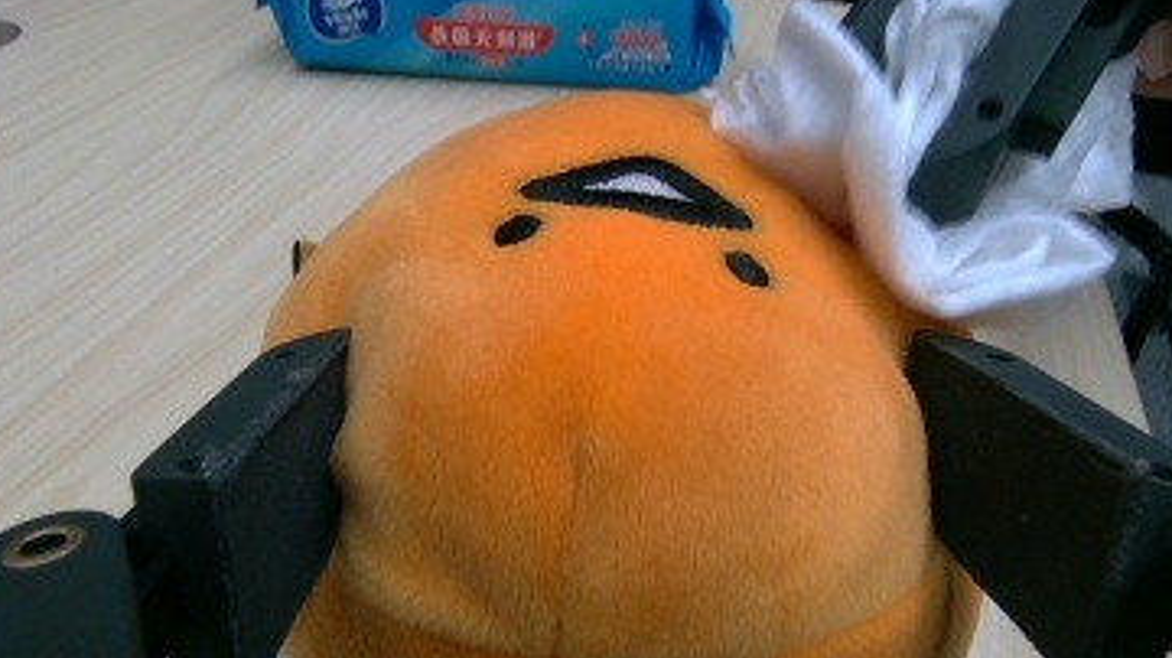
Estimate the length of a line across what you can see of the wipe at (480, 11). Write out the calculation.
True span ~ 20.2 cm
Opposite edges: (275, 11), (727, 11)
Span in pixels = 727 - 275 = 452 px
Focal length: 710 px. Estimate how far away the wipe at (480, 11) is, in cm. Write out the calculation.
Distance from the camera = focal length * true span / span in pixels = 710 * 20.2 / 452 = 31.7 cm
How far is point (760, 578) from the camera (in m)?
0.07
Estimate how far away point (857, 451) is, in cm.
7.0
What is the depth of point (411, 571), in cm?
7.2
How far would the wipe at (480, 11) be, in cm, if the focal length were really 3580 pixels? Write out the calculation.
Distance from the camera = focal length * true span / span in pixels = 3580 * 20.2 / 452 = 160.0 cm
